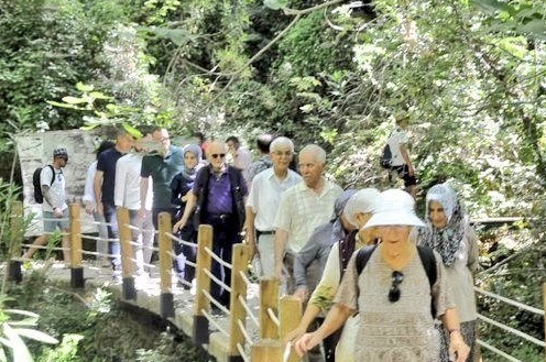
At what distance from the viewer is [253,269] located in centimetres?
1123

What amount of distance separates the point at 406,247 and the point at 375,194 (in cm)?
106

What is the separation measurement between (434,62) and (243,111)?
7.35 metres

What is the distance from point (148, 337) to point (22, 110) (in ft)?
20.5

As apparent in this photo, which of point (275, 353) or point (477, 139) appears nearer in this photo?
point (275, 353)

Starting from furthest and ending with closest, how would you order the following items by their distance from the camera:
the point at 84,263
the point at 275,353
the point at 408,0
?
the point at 84,263 > the point at 408,0 > the point at 275,353

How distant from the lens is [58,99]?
57.5ft

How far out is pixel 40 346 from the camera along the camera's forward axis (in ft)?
40.5

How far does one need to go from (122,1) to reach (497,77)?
10.3 meters

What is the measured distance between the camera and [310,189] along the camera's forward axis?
25.2 feet

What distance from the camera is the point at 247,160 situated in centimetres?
1120

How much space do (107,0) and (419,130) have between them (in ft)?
31.9

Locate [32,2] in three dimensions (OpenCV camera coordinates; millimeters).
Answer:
(-3992, -2967, 18315)

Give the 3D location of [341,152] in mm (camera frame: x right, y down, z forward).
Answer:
(842, -350, 12864)

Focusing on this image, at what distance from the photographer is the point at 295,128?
17.1 meters

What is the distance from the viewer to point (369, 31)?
439 inches

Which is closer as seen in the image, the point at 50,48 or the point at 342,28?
the point at 342,28

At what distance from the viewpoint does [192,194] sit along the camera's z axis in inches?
411

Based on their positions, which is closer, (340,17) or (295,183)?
(295,183)

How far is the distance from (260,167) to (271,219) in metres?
1.98

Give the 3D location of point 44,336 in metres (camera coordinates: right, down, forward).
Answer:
(-0.75, 0.52, 3.56)

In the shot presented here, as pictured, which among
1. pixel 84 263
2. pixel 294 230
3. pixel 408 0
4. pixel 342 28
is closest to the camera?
pixel 342 28

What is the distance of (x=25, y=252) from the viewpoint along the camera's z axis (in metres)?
15.2
